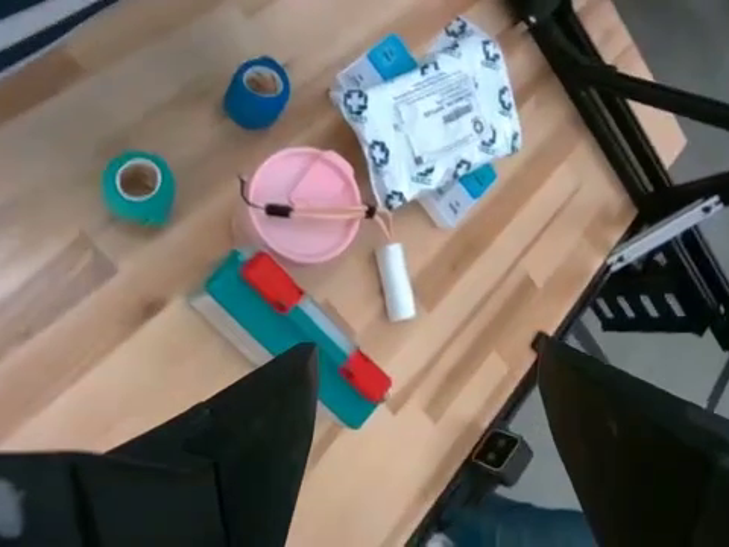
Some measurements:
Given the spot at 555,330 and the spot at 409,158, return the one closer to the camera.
The spot at 409,158
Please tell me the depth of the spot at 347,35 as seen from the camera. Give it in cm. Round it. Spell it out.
Fifty-one centimetres
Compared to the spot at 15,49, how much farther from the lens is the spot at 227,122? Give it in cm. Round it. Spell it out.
Twelve centimetres
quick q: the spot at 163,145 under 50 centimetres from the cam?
Yes
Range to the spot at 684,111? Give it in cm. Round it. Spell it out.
Fifty-six centimetres
